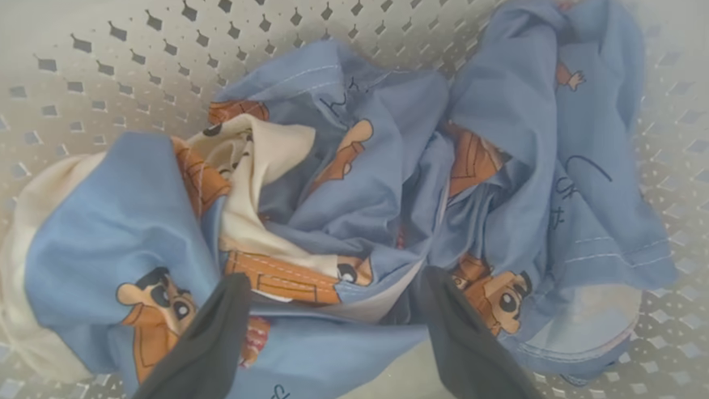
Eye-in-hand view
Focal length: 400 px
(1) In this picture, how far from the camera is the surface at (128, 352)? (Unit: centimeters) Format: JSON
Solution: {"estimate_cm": 15.4}
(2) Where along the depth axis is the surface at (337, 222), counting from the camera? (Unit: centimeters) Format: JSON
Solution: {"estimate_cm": 14.6}
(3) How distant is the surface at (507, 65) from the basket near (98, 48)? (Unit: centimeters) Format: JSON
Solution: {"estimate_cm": 15.4}
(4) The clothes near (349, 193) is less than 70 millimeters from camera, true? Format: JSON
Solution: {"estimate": false}
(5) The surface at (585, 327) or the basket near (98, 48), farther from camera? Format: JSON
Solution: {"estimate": "surface at (585, 327)"}
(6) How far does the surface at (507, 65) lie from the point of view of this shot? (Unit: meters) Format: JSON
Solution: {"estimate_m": 0.169}
